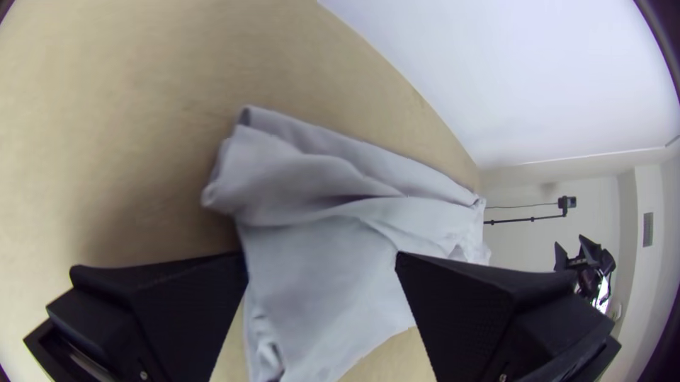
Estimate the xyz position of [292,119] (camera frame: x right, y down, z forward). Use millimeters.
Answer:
(-16, -38, 121)

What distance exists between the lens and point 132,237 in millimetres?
71

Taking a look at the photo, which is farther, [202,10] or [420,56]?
[420,56]

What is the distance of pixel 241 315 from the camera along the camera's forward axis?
0.102m

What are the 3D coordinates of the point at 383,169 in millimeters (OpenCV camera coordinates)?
(45, -19, 184)

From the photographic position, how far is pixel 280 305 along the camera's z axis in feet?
0.376

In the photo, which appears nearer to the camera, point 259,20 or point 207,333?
point 207,333

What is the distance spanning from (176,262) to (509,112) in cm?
60.2

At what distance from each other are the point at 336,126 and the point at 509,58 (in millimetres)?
305

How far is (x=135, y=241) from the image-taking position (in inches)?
2.84

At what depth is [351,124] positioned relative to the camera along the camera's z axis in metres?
0.174

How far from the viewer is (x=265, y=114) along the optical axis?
0.370 feet

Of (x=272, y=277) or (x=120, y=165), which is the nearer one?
(x=120, y=165)

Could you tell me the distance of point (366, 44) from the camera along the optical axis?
8.02 inches

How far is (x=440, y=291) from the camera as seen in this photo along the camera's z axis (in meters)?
0.070

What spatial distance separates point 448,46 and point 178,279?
0.351 metres

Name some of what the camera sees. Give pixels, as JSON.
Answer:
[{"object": "cloth", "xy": [304, 240]}]

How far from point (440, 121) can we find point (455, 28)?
0.582 ft
